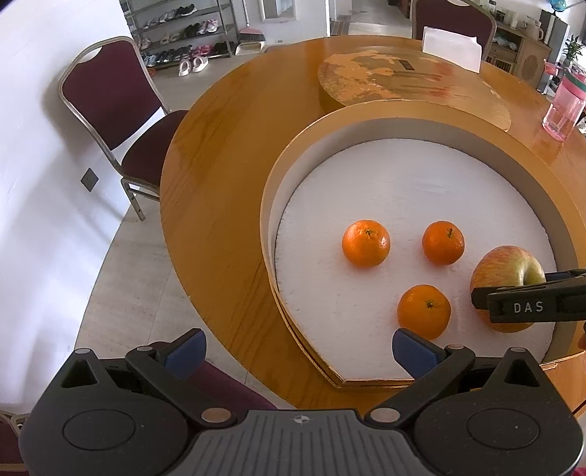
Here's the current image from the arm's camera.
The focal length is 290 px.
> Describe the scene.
A large, shallow round container with a pale inside sits on a round wooden table, holding three small orange fruits and a larger yellowish-red fruit. A black gripper reaches in from the bottom, and another black device is at the right by the larger fruit. Around the table are dark red chairs on a light tiled floor, with shoes on a rack in the background.
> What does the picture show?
A black gripper is near a round container of fruit on a wooden table in a room with chairs and a shoe rack.
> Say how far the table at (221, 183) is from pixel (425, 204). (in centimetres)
About 26.7 cm.
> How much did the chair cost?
Can't tell from the photo.
